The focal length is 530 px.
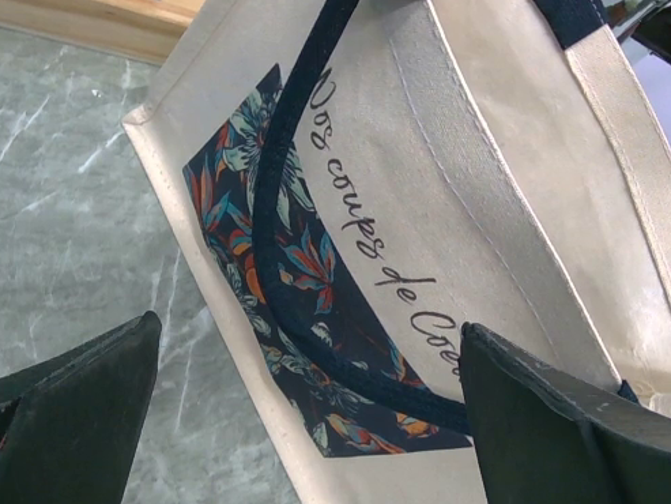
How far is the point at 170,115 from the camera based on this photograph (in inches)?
14.48

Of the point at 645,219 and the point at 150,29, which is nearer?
the point at 645,219

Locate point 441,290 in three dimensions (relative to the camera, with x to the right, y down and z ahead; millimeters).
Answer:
(45, 17, 228)

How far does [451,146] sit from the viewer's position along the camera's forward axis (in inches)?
7.67

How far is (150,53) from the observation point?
412 mm

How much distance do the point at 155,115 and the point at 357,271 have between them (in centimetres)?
21.3

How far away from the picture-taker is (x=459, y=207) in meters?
0.203

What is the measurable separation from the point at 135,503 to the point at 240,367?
0.359 feet

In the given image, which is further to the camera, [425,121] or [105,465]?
[425,121]

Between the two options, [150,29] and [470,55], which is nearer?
[470,55]

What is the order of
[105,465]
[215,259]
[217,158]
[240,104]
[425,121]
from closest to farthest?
[105,465], [425,121], [240,104], [217,158], [215,259]

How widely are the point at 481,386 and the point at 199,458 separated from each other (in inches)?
10.68

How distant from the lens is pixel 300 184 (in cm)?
26.7

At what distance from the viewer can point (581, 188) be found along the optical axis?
0.352 m

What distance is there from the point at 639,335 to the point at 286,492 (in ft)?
0.836

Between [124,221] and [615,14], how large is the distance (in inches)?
14.70

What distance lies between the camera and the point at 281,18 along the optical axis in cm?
26.6

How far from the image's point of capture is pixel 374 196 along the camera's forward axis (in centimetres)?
23.1

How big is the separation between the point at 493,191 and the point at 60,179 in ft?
0.950

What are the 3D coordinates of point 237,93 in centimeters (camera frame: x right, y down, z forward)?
(-5.6, -9.1, 30.8)

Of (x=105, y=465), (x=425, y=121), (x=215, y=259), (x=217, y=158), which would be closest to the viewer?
(x=105, y=465)

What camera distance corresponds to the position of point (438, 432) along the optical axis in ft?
0.932

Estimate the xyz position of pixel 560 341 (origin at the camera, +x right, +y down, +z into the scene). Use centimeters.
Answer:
(8.3, 3.3, 19.6)
